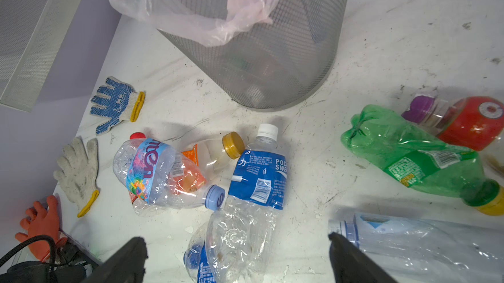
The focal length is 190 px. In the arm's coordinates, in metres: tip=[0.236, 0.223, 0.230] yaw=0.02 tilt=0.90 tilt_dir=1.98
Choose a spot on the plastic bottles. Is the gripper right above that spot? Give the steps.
Plastic bottles: at (256, 182)
Going straight down, the gripper lands at: (297, 220)
Offset right in the image ≈ -0.044 m
Offset up in the image ≈ 0.047 m
Image right, in the arm's axes = (cos(yaw), sin(yaw)) = (cos(0.02), sin(0.02)) = (1.000, 0.020)
Image up, in the arm's axes = (-sin(yaw), cos(yaw)) = (-0.020, 1.000)
Move = offset right × image right + offset up × image up = -0.044 × (1.000, 0.020) + 0.047 × (-0.020, 1.000) = (-0.045, 0.046) m
Target = tip + move = (0.236, 0.223) + (-0.045, 0.046) = (0.191, 0.269) m
Length of the move = √((-0.045)² + 0.046²) = 0.064 m
Lined up (within 0.02 m)? 0.064 ≥ 0.02, so no
